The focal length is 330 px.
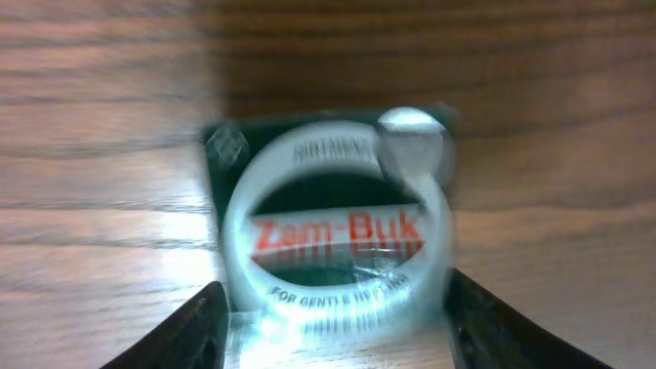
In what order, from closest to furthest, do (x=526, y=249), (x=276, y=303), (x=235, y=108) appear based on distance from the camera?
(x=276, y=303)
(x=235, y=108)
(x=526, y=249)

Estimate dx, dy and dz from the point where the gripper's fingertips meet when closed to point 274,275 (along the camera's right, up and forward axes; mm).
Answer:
(-13, 11, -9)

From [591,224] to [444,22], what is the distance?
4.12 inches

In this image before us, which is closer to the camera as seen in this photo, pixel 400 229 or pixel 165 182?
pixel 400 229

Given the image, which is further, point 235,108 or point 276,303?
point 235,108

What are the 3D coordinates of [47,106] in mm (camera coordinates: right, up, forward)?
(-83, 23, 99)

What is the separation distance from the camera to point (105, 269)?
0.393 ft

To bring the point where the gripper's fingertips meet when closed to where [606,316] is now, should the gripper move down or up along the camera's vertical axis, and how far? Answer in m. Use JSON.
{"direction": "down", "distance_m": 0.028}

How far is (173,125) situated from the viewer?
10.5cm

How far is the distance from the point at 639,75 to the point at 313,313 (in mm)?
136

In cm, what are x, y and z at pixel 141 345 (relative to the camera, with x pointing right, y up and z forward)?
(-3.5, -3.1, 6.3)

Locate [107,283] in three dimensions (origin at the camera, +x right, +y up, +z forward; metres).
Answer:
(-0.081, -0.037, 0.122)

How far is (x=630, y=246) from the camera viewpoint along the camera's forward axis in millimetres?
142

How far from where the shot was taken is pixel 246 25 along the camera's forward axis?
0.097 metres

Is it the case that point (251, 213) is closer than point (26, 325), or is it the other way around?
point (251, 213)

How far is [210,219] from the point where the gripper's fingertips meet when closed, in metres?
0.051

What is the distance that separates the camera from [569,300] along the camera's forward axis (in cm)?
15.0

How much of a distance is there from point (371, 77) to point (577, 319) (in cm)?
15.0

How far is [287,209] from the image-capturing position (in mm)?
88

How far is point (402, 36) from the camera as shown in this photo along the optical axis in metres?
0.102

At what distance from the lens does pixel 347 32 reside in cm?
10.0

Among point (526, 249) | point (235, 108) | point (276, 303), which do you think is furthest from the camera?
point (526, 249)

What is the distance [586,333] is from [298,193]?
16.6 cm

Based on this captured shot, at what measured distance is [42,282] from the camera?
11.9cm

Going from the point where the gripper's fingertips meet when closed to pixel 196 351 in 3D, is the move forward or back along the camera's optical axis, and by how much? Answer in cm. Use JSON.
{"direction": "back", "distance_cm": 1.9}

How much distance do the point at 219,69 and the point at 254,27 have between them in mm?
16

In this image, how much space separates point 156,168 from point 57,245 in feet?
0.153
